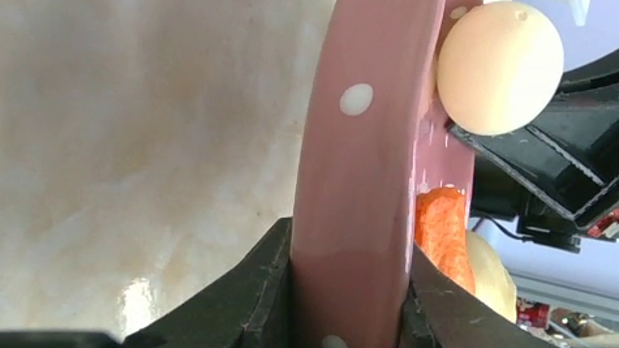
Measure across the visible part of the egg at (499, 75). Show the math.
Physical span ≈ 5.0 cm
Opposite edges: (499, 1), (499, 133)
Span in the image = 133 − 1 = 132 px
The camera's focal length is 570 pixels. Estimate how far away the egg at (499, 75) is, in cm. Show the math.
Depth = focal length × physical span ÷ span in the image = 570 × 5.0 ÷ 132 = 21.6 cm
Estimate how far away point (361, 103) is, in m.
0.11
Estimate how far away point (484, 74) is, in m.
0.21
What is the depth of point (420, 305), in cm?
9.0
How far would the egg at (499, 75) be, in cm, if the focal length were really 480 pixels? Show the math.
Depth = focal length × physical span ÷ span in the image = 480 × 5.0 ÷ 132 = 18.2 cm
